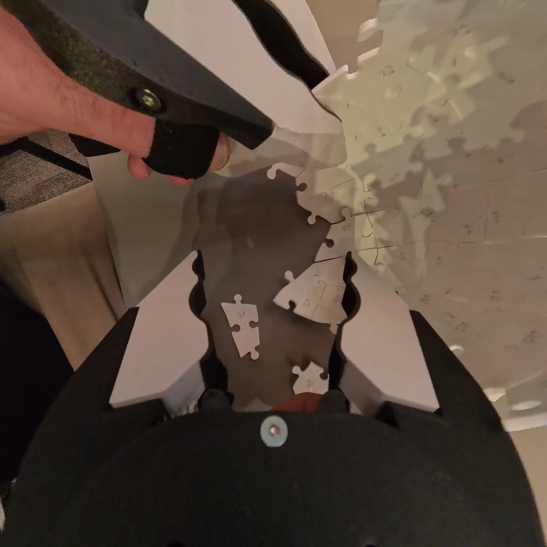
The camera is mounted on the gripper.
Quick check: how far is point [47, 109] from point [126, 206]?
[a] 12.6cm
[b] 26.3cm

[a] 12.6cm

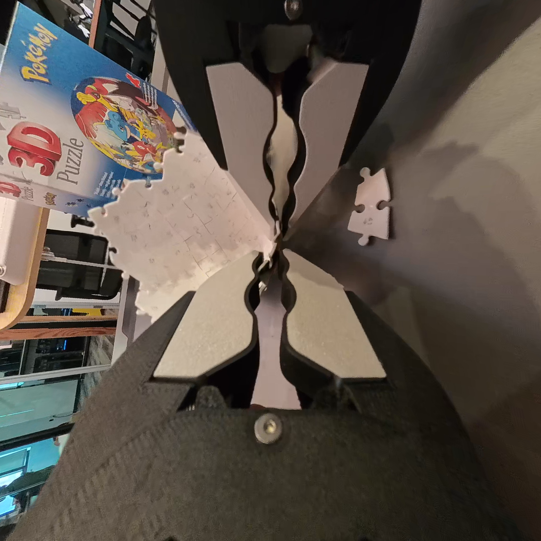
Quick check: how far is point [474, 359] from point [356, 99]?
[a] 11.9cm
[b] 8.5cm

[a] 11.9cm

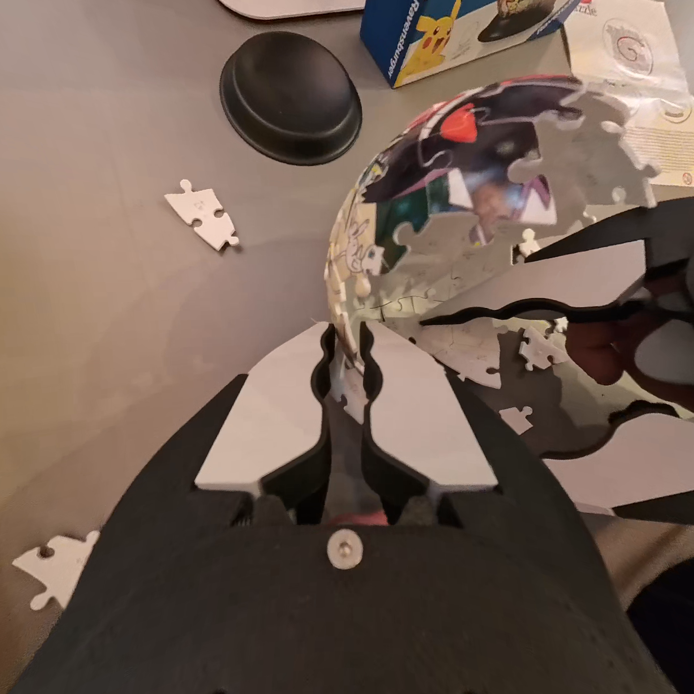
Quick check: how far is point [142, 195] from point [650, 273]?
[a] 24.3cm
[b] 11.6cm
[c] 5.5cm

[a] 24.3cm

